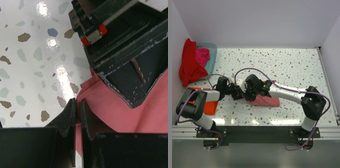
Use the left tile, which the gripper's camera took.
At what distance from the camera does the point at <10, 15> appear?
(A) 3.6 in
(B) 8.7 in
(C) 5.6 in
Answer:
B
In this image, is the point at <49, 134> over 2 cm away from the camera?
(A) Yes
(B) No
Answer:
A
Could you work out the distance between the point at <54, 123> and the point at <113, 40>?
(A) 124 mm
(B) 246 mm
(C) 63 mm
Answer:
C
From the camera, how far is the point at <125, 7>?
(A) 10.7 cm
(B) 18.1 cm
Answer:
A
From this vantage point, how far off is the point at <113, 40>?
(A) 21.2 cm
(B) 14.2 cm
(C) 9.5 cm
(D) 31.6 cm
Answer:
C
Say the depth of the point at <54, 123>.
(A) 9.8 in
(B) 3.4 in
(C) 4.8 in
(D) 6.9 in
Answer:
B
